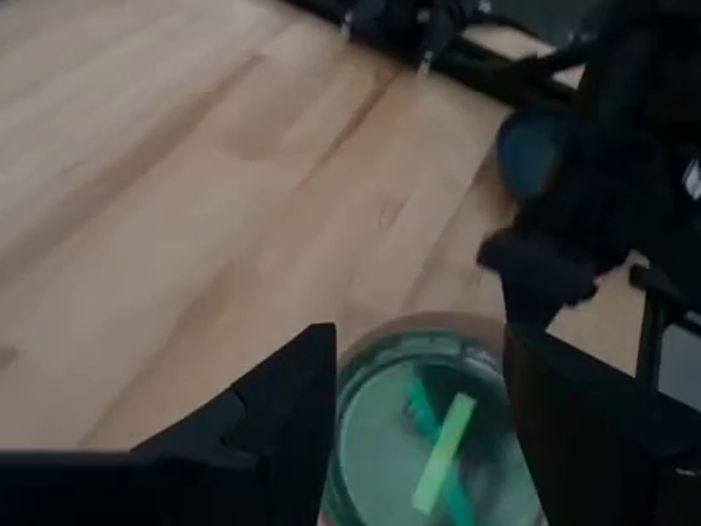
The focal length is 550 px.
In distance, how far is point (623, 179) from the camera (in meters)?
0.293

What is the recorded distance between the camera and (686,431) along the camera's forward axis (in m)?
0.062

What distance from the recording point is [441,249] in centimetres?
49.4

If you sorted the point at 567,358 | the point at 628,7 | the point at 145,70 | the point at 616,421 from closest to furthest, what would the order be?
1. the point at 616,421
2. the point at 567,358
3. the point at 628,7
4. the point at 145,70

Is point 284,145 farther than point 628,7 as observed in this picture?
Yes

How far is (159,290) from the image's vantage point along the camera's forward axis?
1.353 feet

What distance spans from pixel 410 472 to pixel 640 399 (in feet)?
0.967

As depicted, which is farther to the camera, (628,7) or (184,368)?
(184,368)

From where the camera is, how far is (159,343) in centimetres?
38.8

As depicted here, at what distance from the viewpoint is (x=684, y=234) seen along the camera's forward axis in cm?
29.3

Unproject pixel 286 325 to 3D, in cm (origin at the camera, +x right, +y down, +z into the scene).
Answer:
(-4.7, 4.7, 41.6)

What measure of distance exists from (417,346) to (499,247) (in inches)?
5.06

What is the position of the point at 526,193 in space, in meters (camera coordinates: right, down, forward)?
(0.176, -0.070, 0.541)

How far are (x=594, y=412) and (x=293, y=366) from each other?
0.042m

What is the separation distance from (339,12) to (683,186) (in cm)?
51.7

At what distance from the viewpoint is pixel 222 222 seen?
1.520 ft

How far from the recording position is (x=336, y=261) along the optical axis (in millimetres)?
462

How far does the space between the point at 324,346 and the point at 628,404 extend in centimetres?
4.7

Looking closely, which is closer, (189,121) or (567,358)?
(567,358)

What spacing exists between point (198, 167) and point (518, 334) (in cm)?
43.9

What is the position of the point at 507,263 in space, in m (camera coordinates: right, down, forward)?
(0.079, 0.000, 0.274)

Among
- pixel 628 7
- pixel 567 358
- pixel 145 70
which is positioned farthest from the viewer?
pixel 145 70

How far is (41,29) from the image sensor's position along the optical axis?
0.564 metres
